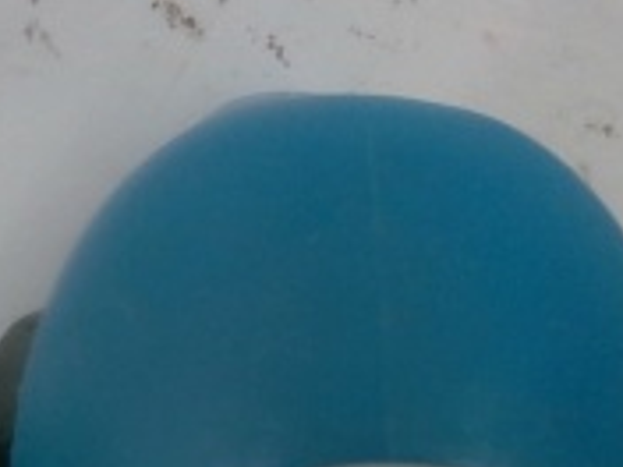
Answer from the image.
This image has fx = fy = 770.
the bottle near (355, 362) distance to camera: 6.6 centimeters.
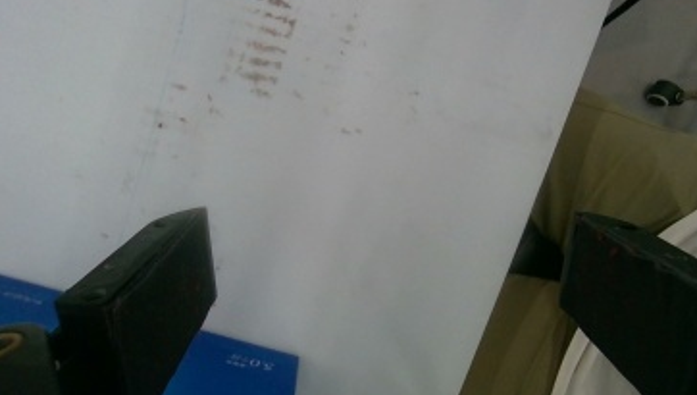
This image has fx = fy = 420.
the spot at (282, 349) distance to camera: 33.3 centimeters.
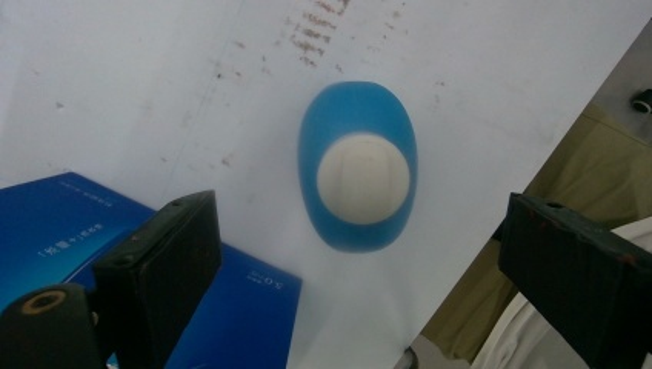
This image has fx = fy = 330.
the spot at (260, 59) distance to camera: 28.6 centimeters.
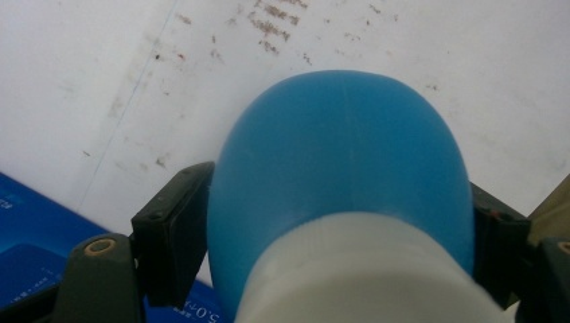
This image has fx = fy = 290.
the spot at (549, 45) distance to camera: 19.4 centimeters.
